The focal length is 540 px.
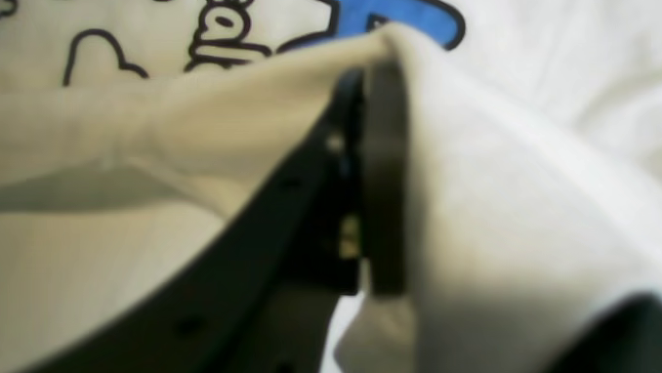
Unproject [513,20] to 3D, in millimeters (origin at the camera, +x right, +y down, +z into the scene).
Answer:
(68, -61, 187)

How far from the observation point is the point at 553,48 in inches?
7.17

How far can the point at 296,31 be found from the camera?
0.21 metres

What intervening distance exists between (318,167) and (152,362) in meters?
0.04

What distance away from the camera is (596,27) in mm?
177

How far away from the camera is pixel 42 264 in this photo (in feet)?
0.70

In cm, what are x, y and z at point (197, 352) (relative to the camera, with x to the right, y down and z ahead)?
(-1.3, 1.6, 5.8)

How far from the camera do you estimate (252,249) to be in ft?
0.24

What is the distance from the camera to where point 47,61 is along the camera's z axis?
0.814 ft

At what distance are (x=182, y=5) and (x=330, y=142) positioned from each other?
162mm

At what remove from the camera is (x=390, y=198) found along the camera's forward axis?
9.5cm

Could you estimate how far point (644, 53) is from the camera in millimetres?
170

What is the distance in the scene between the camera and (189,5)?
0.23 meters

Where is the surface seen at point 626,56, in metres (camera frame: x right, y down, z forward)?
(0.104, -0.045, 0.172)
